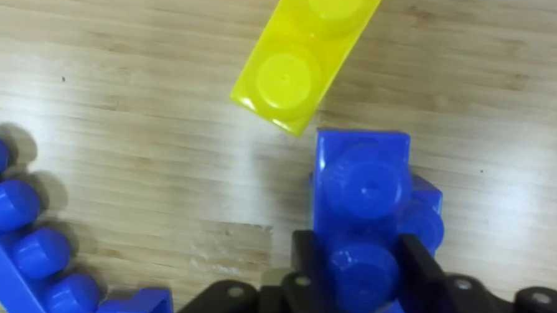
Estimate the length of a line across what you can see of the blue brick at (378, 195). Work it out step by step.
Real size ≈ 6.2 cm
Edges: (378, 132), (378, 312)
Size in pixels = 312 − 132 = 180 px
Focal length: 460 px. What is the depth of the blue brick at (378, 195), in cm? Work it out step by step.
Depth = focal length × real size ÷ size in pixels = 460 × 6.2 ÷ 180 = 15.8 cm
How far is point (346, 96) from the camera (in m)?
0.245
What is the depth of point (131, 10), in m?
0.241
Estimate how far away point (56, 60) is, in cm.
25.0
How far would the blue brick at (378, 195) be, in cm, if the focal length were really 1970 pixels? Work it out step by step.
Depth = focal length × real size ÷ size in pixels = 1970 × 6.2 ÷ 180 = 67.9 cm
